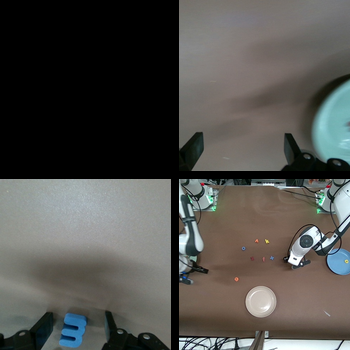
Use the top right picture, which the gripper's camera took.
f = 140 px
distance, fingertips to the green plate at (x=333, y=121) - 17 centimeters
